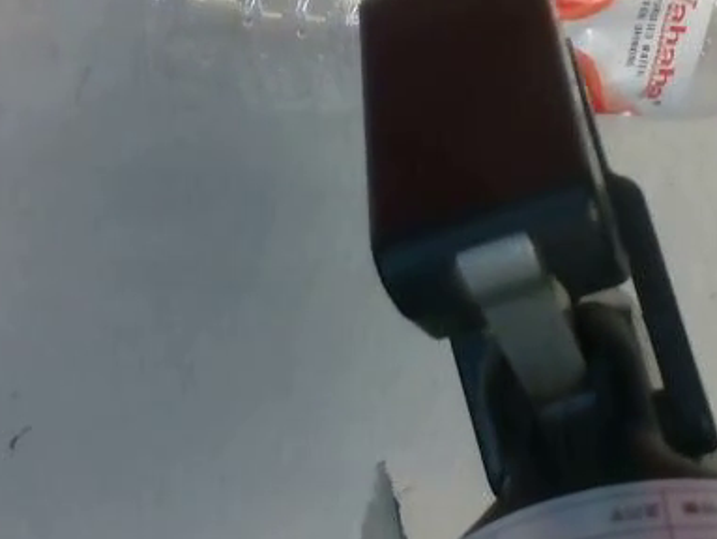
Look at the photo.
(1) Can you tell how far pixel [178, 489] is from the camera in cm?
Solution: 51.0 centimeters
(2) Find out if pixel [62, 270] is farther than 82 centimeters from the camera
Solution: no
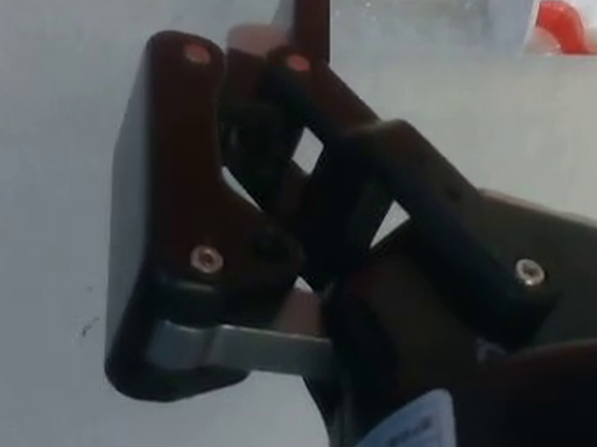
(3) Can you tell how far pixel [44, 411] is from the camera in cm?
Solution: 59.1 centimeters
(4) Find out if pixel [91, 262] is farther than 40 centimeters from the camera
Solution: yes
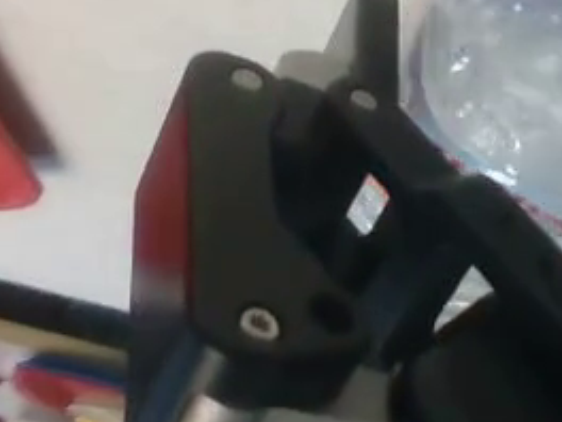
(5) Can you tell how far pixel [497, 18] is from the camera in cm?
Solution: 20.2 centimeters
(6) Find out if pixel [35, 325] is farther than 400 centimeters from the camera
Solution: no
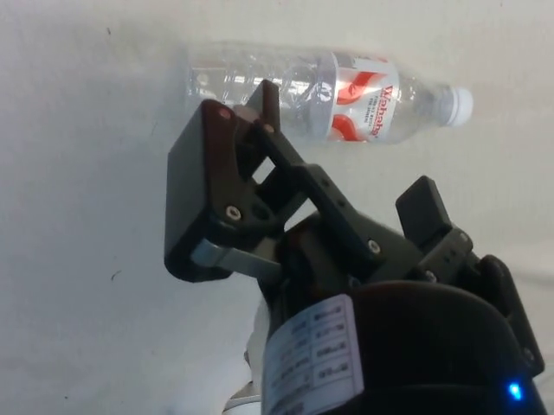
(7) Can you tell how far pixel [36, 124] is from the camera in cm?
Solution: 42.9 centimeters
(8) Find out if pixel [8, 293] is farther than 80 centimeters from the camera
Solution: no
